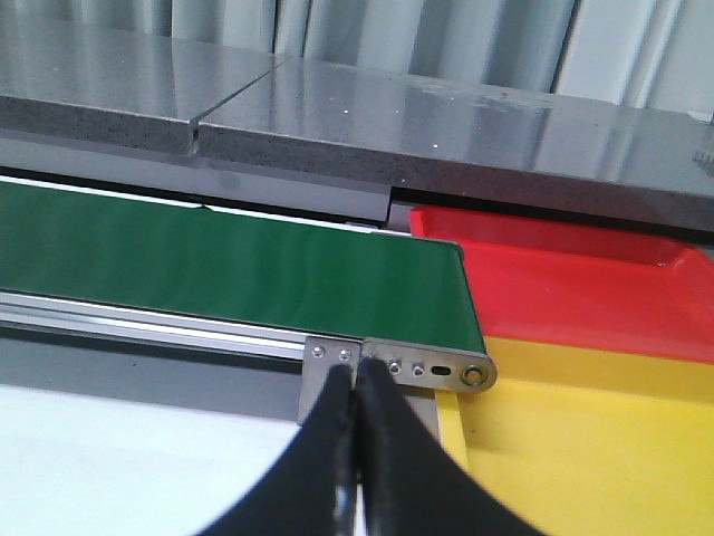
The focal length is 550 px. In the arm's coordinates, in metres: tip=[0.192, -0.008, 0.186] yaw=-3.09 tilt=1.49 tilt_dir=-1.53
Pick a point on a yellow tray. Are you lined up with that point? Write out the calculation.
Yellow tray: at (588, 440)
Where the gripper would land if lowered straight down: below the picture
Error right in the picture ~ 0.169 m
Error up in the picture ~ 0.188 m
Picture right, in the arm's axes = (cos(yaw), sin(yaw)) = (cos(-3.09), sin(-3.09)) = (-0.999, -0.052)
Picture up, in the arm's axes = (-sin(yaw), cos(yaw)) = (0.052, -0.999)
Move = error right * picture right + error up * picture up = 0.169 * (-0.999, -0.052) + 0.188 * (0.052, -0.999) = (-0.159, -0.197) m
Target = tip + move = (0.192, -0.008) + (-0.159, -0.197) = (0.033, -0.205) m
Length of the move = sqrt((-0.159)**2 + (-0.197)**2) = 0.253 m
Lined up (within 0.02 m)? 0.253 >= 0.02, so no
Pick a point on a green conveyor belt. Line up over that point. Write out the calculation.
Green conveyor belt: at (70, 245)
Where the gripper would land if lowered straight down: below the picture
Error right in the picture ~ -0.189 m
Error up in the picture ~ 0.252 m
Picture right, in the arm's axes = (cos(yaw), sin(yaw)) = (cos(-3.09), sin(-3.09)) = (-0.999, -0.052)
Picture up, in the arm's axes = (-sin(yaw), cos(yaw)) = (0.052, -0.999)
Move = error right * picture right + error up * picture up = -0.189 * (-0.999, -0.052) + 0.252 * (0.052, -0.999) = (0.202, -0.242) m
Target = tip + move = (0.192, -0.008) + (0.202, -0.242) = (0.394, -0.250) m
Length of the move = sqrt(0.202**2 + (-0.242)**2) = 0.315 m
Lined up to begin with (within 0.02 m)? 0.315 >= 0.02, so no
